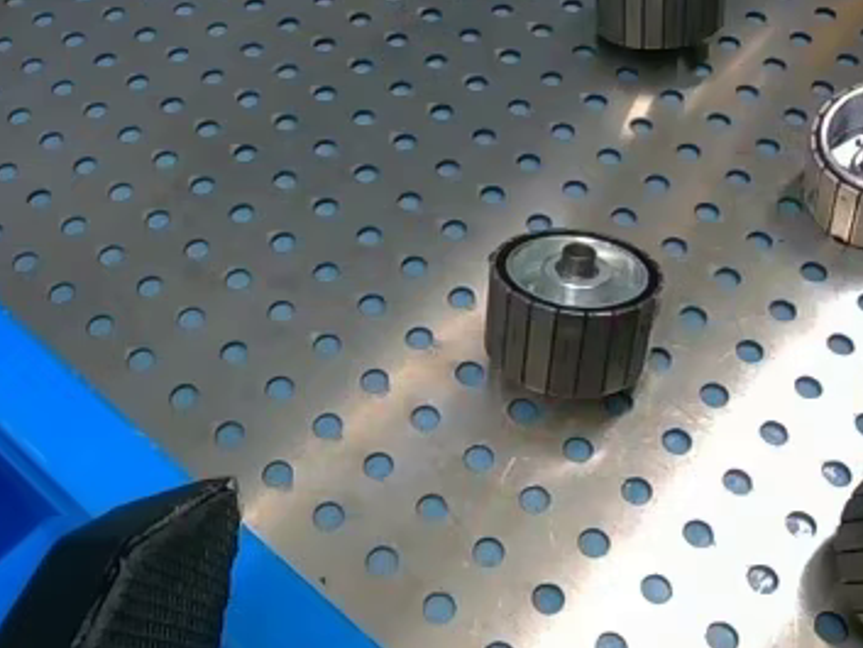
From the image, the width of the metal roller located at (573, 297) is estimated at 3.7 centimeters.
The camera is separated from the metal roller located at (573, 297) by 21.2 centimeters.
